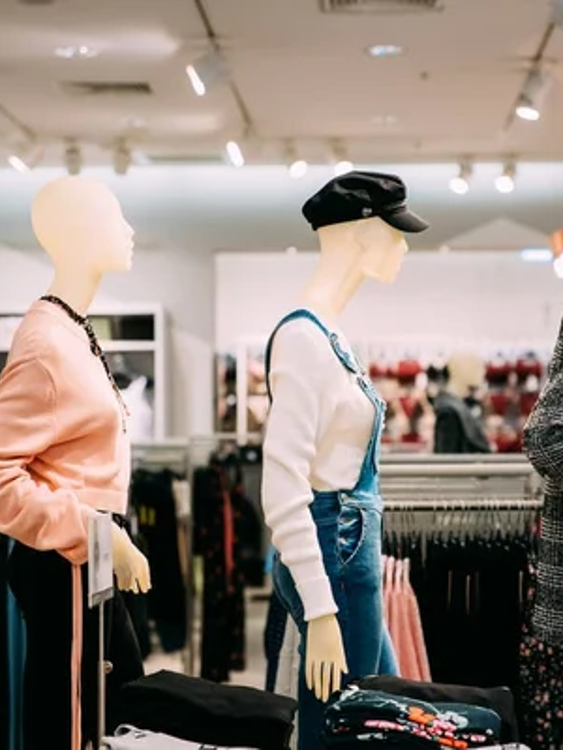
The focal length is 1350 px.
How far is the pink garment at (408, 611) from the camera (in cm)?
360.2
